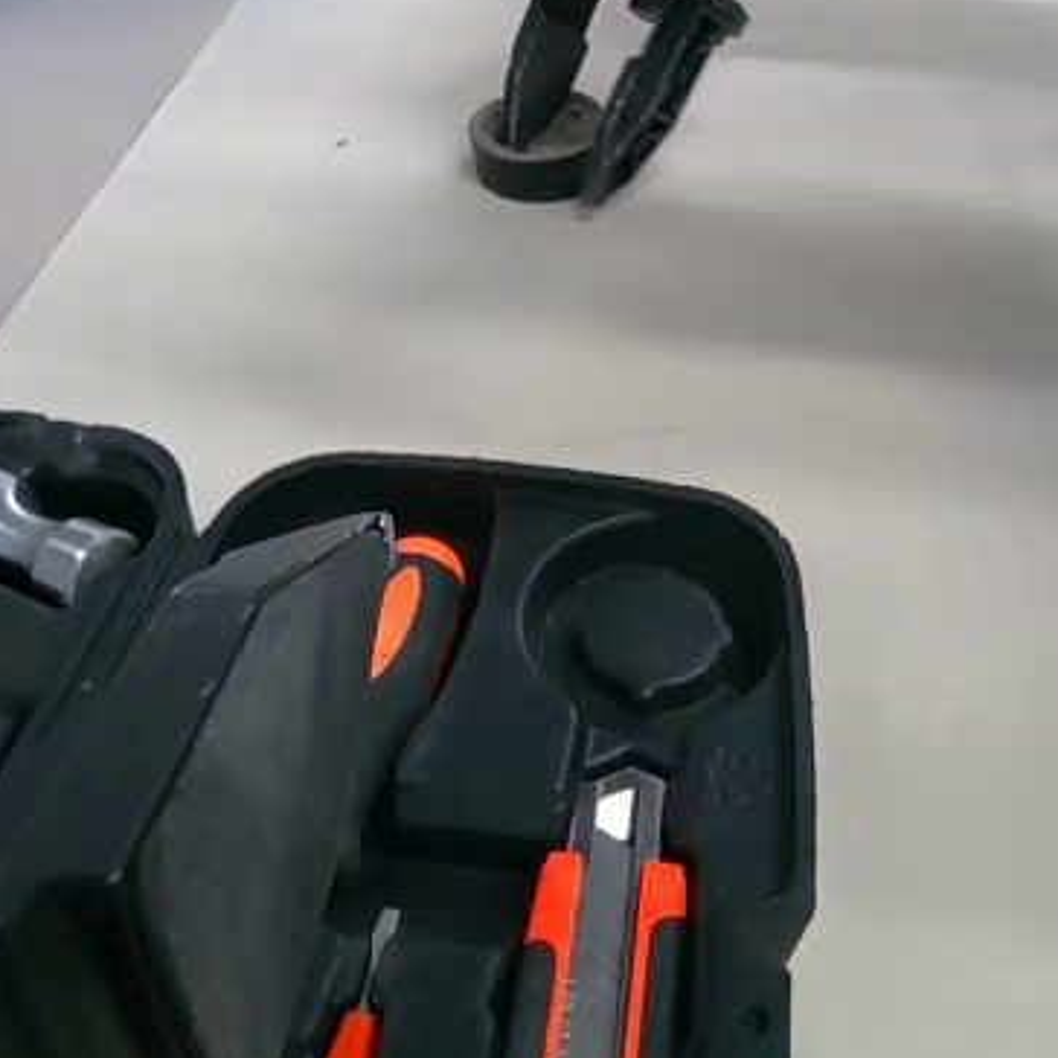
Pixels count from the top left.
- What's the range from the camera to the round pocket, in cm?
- About 25.2 centimetres
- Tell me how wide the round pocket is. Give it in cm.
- About 5.5 centimetres
